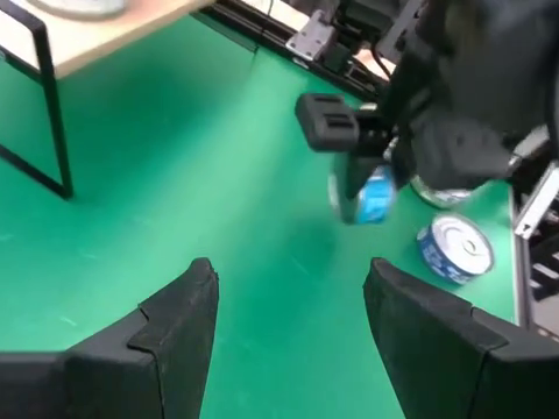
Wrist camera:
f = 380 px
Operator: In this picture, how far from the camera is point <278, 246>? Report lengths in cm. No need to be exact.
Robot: 41cm
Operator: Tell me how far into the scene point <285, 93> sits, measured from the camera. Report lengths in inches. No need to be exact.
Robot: 23in
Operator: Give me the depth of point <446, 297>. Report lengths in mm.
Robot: 80mm
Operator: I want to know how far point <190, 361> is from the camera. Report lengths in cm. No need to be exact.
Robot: 7cm
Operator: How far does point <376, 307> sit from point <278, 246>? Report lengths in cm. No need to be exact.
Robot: 31cm
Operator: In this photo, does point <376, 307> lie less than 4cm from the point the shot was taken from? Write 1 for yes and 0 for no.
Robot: 0
